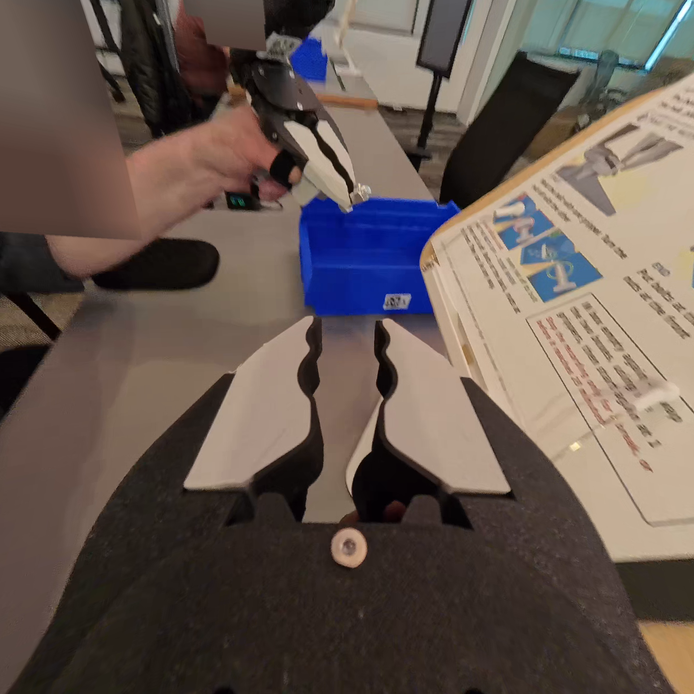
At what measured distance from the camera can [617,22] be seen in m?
3.610

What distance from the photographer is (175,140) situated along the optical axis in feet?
1.087

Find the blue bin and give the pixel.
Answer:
(360, 262)

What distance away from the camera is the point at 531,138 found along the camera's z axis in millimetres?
935

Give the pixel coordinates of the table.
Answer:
[150, 356]

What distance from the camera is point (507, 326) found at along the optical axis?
8.38 inches

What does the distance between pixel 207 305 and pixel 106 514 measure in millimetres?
447

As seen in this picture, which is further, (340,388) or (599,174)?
(340,388)

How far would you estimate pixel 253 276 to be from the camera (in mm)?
513

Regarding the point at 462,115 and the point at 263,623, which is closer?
the point at 263,623

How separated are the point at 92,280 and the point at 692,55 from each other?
694.1 cm

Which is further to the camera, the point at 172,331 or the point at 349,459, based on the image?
the point at 172,331

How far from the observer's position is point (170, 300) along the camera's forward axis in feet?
1.491

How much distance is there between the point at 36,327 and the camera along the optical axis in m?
1.265

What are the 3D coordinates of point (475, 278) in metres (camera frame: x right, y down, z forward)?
(0.111, -0.059, 0.252)

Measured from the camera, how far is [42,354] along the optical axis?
0.442m

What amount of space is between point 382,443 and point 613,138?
0.323 metres

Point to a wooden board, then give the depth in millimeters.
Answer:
[586,300], 190 millimeters

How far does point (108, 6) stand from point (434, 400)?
4703 mm

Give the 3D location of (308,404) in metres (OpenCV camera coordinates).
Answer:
(-0.011, 0.016, 0.082)
